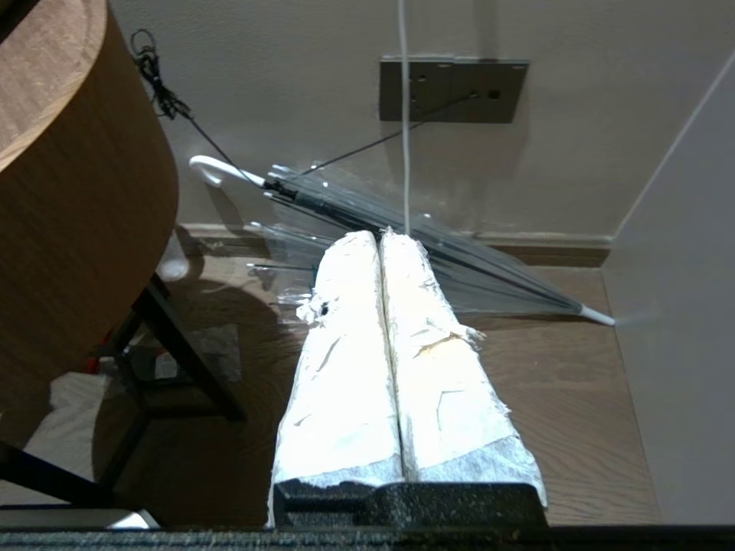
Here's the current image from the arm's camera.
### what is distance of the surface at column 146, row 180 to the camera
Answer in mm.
About 361 millimeters

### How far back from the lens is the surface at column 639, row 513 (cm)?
About 70.9 centimeters

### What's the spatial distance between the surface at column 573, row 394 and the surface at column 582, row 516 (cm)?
About 17.5 centimeters

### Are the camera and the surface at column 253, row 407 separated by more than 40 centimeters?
Yes

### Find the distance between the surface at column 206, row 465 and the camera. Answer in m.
About 0.747 meters

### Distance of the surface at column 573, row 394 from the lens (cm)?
About 79.5 centimeters

